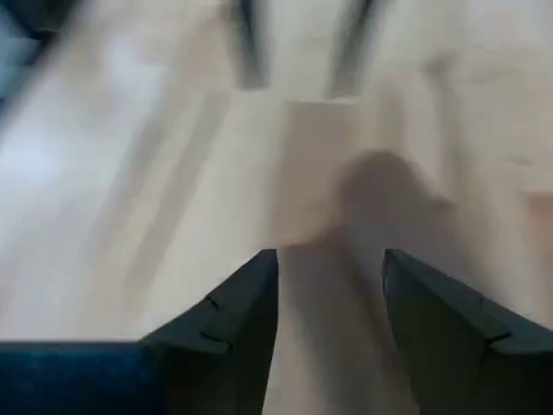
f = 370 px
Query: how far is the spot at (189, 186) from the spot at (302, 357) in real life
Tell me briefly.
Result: Around 0.109 m.
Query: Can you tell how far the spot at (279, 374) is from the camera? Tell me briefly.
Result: Estimated at 0.156 m.
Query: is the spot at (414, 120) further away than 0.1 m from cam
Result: Yep.
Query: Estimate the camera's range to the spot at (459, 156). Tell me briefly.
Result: The spot at (459, 156) sits about 0.203 m away.
